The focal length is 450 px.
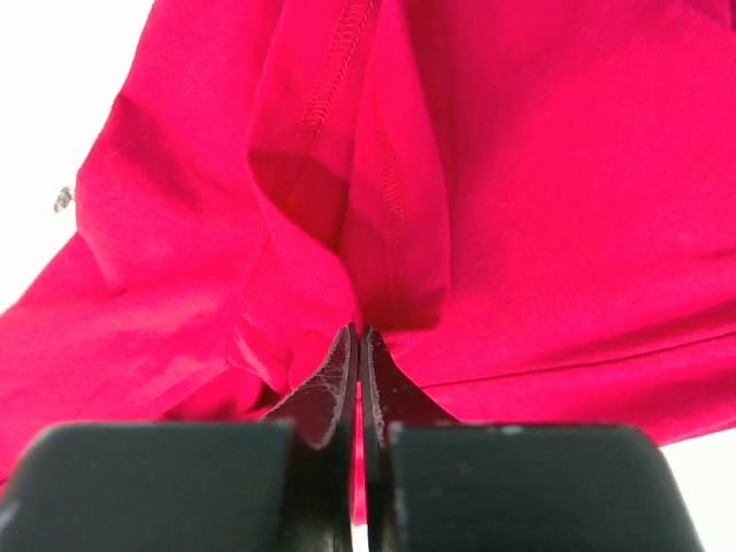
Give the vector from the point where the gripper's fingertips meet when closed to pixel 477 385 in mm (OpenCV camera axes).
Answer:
(43, 19, 15)

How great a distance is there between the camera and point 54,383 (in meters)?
0.257

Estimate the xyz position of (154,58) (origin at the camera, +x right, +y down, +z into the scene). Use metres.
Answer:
(-0.070, -0.072, 0.147)

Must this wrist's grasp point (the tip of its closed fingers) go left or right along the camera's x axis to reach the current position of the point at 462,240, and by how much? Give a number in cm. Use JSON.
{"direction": "right", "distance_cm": 3.3}

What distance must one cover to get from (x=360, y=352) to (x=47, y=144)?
0.542ft

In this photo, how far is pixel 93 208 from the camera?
0.171m

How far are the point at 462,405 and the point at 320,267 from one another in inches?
2.99

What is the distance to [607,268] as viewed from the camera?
13.7cm

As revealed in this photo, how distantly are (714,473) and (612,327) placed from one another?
0.251 feet

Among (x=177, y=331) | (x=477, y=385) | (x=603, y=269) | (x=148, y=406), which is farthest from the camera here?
(x=148, y=406)

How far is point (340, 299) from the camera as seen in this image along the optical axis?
15.4 cm

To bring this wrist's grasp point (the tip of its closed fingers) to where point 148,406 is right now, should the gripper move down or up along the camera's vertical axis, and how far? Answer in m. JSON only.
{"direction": "down", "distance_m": 0.046}

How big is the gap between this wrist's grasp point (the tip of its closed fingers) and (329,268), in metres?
0.026

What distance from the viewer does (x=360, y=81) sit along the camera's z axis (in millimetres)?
130

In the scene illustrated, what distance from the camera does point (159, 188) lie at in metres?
0.160

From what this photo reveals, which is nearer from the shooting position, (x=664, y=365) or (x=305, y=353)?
(x=664, y=365)

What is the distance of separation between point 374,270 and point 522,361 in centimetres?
6.0

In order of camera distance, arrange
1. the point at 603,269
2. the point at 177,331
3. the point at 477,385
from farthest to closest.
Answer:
the point at 177,331 → the point at 477,385 → the point at 603,269

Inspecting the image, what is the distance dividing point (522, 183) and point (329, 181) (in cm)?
6.0

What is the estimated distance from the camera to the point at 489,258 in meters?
0.145

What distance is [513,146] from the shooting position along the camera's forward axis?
0.130 meters

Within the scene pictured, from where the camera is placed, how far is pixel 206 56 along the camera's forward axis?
0.142m

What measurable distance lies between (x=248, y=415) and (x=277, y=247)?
0.313 ft

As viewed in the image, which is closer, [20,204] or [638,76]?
[638,76]

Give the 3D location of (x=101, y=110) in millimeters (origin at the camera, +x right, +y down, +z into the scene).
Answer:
(-101, -64, 171)

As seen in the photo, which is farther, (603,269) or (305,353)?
(305,353)

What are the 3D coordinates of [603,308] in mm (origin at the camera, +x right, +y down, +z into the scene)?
(74, 10, 140)
